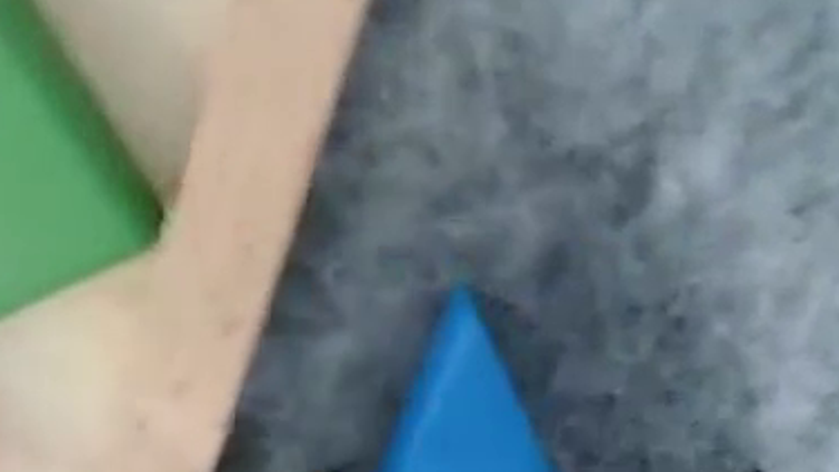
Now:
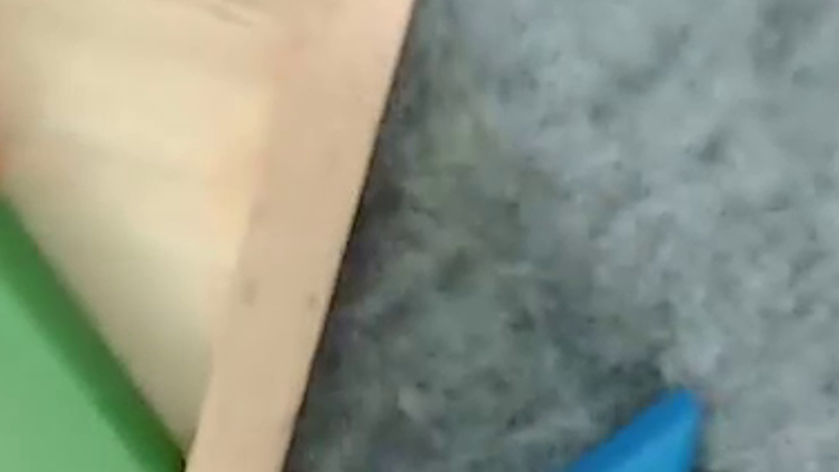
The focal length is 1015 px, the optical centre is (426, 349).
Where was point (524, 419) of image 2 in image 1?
[454, 204]
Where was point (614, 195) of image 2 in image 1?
out of view
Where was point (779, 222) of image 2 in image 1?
out of view
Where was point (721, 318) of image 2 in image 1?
[702, 108]
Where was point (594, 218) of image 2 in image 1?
out of view
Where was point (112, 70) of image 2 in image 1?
out of view
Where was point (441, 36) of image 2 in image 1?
out of view
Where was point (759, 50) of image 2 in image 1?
out of view
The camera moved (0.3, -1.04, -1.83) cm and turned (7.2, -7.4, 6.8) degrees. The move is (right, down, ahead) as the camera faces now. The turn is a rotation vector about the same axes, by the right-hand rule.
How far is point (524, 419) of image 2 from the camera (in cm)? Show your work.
Match in image 1: (454, 204)
Lens distortion: small
With the camera's turn undone = (454, 204) rotated by (-7.2, 7.4, -6.8) degrees = (575, 321)
Disparity in y = 321 - 419 = -98 px
Pixels from centre = 321 - 349 = -28 px
Depth = (focal length · move down - pixels from centre · move ahead) / disparity = (1015 · (-1.04) - (-28) · (-1.83)) / (-98) = (-1055.6 - 51.24) / (-98) = -1106.84 / (-98) = 11.3 cm
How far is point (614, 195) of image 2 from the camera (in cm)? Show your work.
Match in image 1: out of view, so can't triangulate
Depth ≈ 10.2 cm
